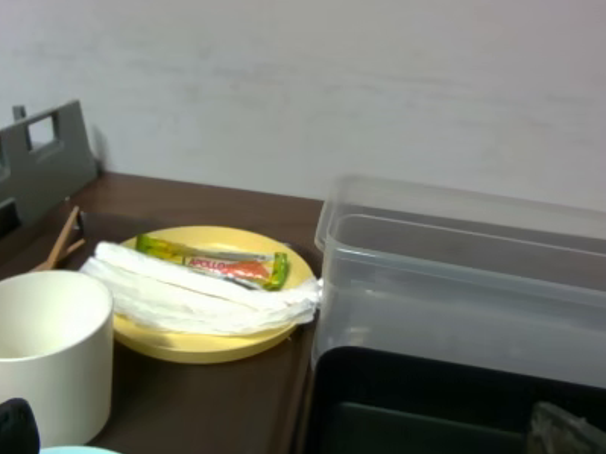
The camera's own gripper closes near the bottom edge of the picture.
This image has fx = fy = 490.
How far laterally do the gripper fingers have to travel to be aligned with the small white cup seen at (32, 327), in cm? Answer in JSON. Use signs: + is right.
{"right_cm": -14.2}
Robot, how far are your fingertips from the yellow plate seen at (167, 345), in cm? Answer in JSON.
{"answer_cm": 27.6}
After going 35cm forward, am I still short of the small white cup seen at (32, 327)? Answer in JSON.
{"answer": false}
